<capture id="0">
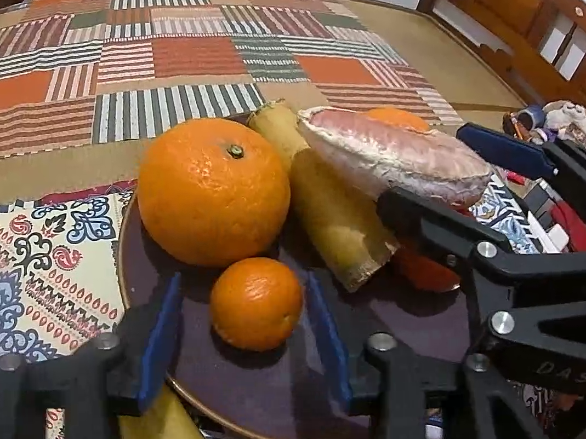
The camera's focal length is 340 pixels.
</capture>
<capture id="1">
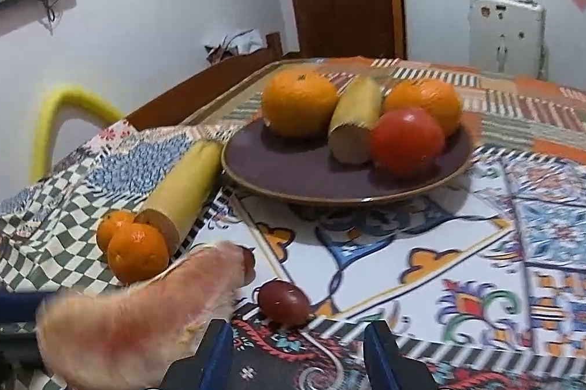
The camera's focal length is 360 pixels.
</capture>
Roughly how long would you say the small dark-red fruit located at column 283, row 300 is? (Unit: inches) About 1.1 inches
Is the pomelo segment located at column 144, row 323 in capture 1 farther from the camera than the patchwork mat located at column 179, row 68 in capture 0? Nope
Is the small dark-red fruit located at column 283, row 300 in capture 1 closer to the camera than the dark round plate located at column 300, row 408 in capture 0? Nope
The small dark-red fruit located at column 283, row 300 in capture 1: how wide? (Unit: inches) About 0.7 inches
